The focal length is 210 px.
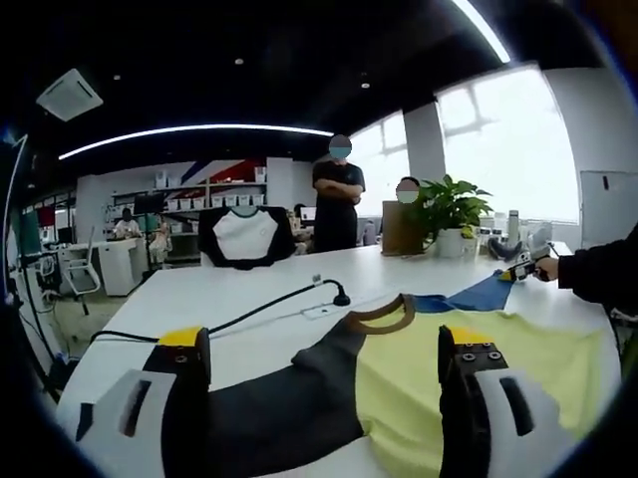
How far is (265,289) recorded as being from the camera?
534mm

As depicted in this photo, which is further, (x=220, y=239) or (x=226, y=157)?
(x=226, y=157)

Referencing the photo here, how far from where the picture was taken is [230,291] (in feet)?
1.66

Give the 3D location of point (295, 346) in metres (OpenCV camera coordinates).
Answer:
(-0.046, 0.162, 0.279)

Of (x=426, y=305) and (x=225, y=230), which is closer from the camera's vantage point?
(x=426, y=305)

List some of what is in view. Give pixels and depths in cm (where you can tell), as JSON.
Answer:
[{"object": "potted plant", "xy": [451, 214], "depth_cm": 77.1}, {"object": "black cable", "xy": [239, 320]}, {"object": "blue sleeve", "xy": [478, 296], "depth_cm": 36.8}, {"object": "white table", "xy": [249, 299], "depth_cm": 46.0}, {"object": "garment", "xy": [399, 378], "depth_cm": 18.4}]

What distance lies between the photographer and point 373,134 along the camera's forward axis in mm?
3540

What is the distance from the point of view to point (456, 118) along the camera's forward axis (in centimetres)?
201.1

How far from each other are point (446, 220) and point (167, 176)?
5324mm

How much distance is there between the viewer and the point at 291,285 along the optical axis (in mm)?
568

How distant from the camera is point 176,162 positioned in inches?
155.41

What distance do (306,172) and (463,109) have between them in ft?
13.47

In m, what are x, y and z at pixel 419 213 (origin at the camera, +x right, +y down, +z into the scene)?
(0.415, -0.102, 0.871)

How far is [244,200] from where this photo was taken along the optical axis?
4535 mm

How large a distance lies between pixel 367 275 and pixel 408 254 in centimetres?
38.0

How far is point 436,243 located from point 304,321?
743 mm

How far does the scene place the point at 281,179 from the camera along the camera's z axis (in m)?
5.01

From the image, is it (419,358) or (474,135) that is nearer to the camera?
(419,358)
